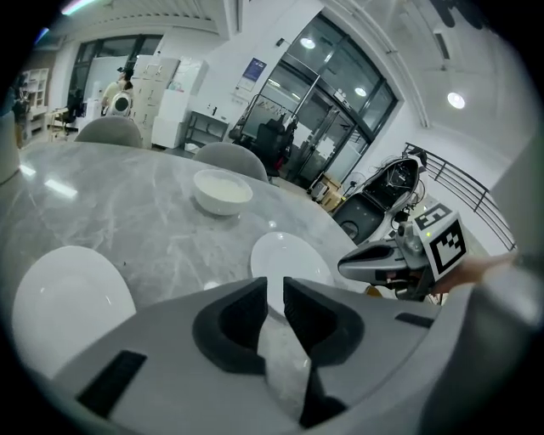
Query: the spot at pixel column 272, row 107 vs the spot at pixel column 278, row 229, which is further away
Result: The spot at pixel column 272, row 107
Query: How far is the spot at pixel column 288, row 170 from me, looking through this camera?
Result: ~3.37 m
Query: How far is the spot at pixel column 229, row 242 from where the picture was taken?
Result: ~0.18 m
